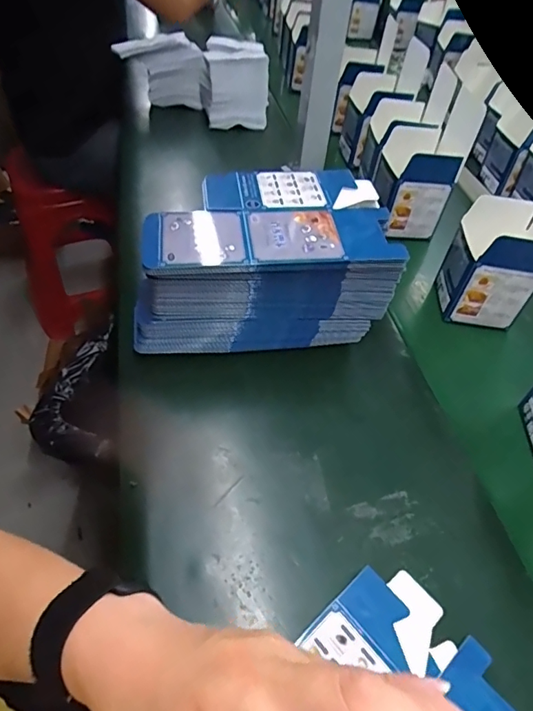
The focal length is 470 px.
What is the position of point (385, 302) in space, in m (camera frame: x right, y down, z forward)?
(0.121, -0.054, 0.482)

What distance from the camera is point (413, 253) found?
2.240 ft

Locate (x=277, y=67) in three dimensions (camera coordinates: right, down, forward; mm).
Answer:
(26, -664, 1090)

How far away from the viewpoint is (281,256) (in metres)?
0.424

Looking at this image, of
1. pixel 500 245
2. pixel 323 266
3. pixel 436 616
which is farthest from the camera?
pixel 500 245

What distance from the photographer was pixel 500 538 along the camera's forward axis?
0.403m

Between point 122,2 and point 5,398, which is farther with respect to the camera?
point 5,398

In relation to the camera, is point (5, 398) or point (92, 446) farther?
point (5, 398)

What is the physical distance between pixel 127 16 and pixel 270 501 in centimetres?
121.2

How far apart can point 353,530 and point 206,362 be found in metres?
0.220

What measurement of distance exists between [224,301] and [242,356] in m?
0.071

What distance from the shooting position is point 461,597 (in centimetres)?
36.4

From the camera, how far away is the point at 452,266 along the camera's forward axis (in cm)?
57.0

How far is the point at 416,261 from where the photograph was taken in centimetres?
68.8

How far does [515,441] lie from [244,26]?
58.93 inches

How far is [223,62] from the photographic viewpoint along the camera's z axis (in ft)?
2.488

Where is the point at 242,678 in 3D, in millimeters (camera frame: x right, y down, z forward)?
(-9, 118, 173)

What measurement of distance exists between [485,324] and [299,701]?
0.492 m

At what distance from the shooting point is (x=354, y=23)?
3.791 feet

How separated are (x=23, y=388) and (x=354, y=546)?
1.198 metres

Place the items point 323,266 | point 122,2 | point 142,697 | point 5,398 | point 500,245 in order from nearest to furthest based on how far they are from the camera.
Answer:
point 142,697 < point 323,266 < point 500,245 < point 122,2 < point 5,398

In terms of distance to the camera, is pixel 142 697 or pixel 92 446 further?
pixel 92 446

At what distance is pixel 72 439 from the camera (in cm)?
65.6
